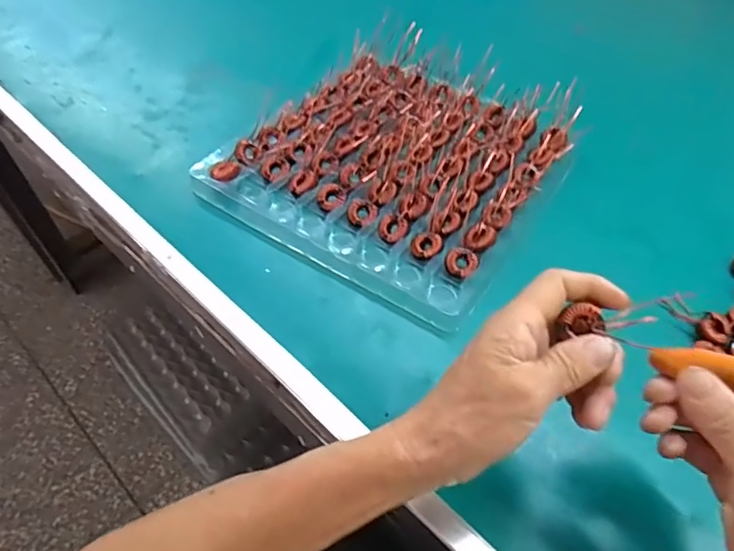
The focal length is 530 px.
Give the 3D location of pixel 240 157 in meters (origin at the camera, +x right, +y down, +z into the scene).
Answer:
(-0.120, -0.112, 0.517)

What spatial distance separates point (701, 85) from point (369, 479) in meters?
0.826

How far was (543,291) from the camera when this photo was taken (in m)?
0.280

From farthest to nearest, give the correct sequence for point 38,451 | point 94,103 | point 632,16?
point 38,451, point 632,16, point 94,103

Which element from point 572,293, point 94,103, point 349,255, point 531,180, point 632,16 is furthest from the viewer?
point 632,16

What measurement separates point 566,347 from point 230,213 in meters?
0.332

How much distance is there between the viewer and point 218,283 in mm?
462

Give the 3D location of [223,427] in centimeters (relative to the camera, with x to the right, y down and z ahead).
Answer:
(-21.4, 22.7, 81.2)

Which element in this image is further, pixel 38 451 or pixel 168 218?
pixel 38 451

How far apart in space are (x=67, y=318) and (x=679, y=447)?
128.4 centimetres

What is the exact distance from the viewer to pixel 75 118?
1.908ft

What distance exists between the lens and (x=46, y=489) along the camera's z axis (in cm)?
103.0

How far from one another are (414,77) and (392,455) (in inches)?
17.70

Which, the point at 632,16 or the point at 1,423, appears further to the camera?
the point at 1,423

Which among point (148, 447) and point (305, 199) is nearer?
point (305, 199)

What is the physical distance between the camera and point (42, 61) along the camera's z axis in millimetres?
658

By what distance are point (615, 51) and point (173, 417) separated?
881mm

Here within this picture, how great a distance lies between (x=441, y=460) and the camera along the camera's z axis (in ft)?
0.861

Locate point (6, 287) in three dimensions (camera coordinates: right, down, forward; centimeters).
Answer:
(-86.5, 3.0, 133.5)

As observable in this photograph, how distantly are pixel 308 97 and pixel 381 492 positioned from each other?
0.423m

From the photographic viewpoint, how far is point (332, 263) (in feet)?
1.503

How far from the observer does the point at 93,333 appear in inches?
49.15

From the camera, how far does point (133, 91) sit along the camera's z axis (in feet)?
2.038
